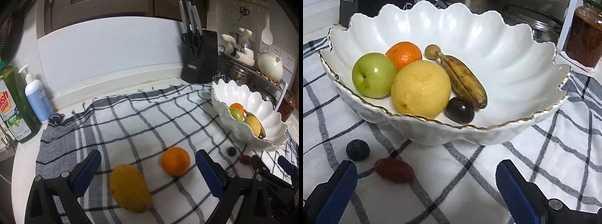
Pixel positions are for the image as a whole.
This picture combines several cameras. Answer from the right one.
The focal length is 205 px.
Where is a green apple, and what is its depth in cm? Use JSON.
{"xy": [373, 75], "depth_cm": 19.2}
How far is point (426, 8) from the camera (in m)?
0.32
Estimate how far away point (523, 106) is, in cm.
21.2
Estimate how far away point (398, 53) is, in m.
0.23
